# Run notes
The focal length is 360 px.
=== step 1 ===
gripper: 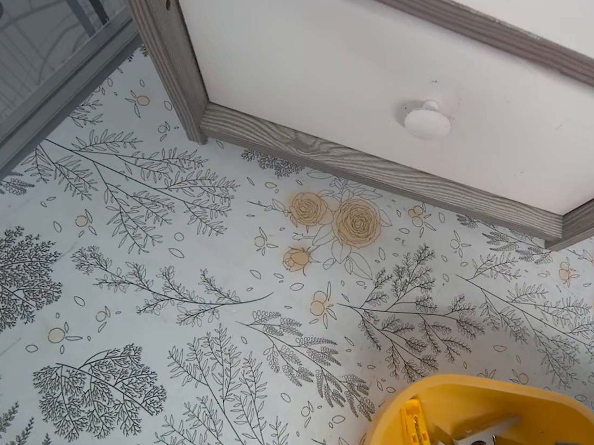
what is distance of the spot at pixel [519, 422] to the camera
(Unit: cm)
23.2
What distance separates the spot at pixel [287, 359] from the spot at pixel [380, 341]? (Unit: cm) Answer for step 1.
6.8
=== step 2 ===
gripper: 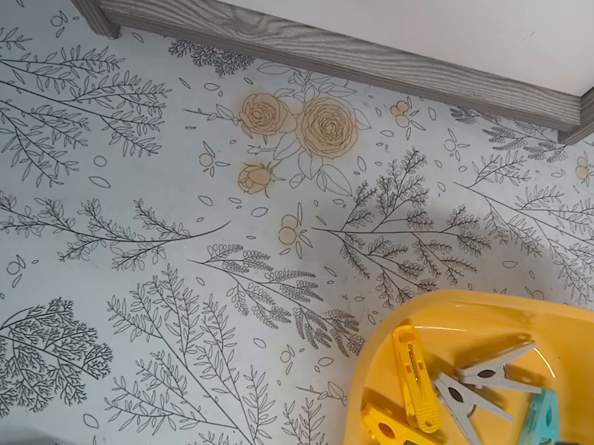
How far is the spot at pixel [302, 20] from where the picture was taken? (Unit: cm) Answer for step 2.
22.6
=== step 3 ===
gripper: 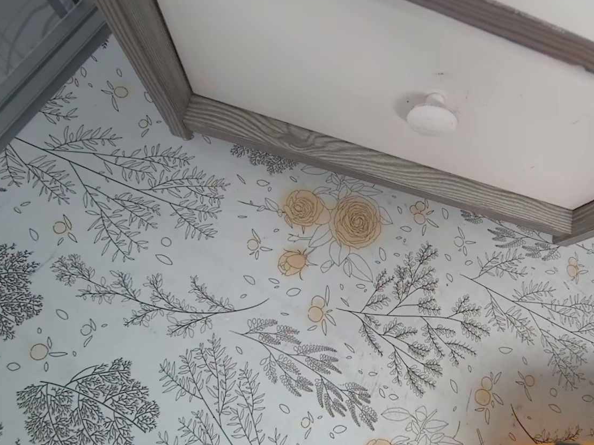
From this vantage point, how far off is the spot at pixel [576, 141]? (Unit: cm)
18.4
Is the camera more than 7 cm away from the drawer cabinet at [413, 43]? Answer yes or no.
Yes
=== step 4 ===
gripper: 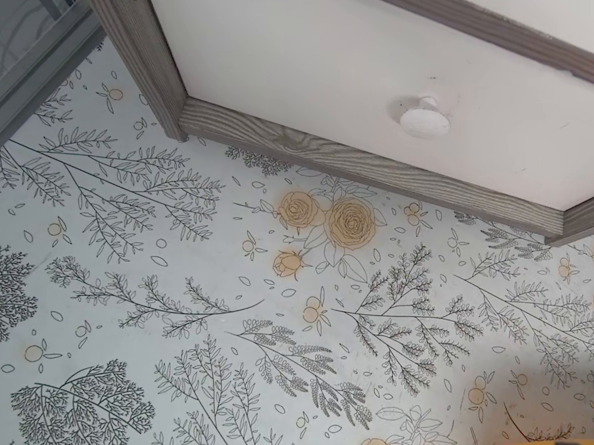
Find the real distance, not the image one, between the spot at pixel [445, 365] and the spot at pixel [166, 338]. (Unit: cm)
19.6
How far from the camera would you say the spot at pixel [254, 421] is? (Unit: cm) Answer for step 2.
20.6
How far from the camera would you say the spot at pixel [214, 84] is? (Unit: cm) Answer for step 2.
24.7
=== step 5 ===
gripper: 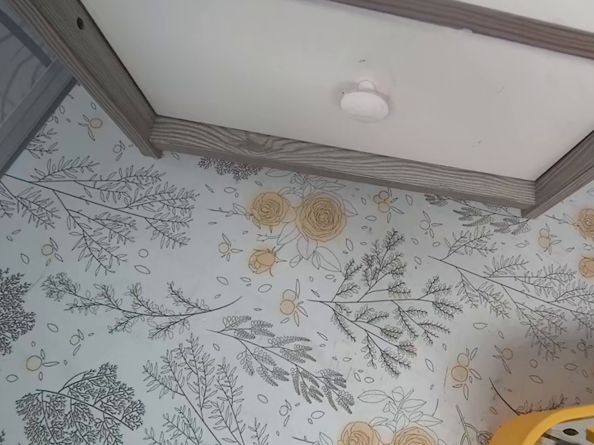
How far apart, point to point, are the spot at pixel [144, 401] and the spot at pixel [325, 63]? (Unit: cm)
23.3
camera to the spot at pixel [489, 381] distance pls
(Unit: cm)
24.3
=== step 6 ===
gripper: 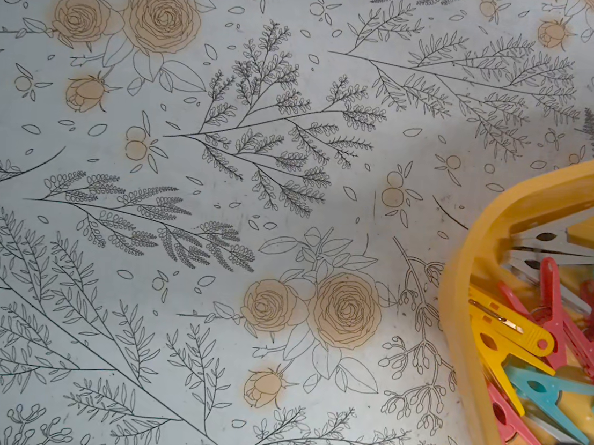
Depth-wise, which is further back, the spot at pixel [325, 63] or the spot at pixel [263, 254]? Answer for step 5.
spot at pixel [263, 254]
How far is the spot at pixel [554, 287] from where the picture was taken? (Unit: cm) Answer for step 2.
21.8
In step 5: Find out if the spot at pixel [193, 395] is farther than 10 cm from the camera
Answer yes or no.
Yes
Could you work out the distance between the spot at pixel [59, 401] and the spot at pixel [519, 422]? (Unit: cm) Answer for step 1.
30.7
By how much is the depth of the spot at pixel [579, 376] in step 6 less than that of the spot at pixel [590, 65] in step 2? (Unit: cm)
2.8
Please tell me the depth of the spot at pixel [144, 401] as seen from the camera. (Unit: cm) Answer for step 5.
26.3
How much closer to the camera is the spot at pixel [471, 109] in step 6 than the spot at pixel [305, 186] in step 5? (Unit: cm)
9.4
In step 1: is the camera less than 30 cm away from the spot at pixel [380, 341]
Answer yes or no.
Yes
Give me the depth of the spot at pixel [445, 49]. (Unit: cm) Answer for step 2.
21.6
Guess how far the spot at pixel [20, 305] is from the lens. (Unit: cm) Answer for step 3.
26.0
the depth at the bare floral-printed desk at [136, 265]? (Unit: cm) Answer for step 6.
20.9
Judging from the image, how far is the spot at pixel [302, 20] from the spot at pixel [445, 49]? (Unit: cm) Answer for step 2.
8.6
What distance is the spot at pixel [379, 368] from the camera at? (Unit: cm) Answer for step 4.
25.0
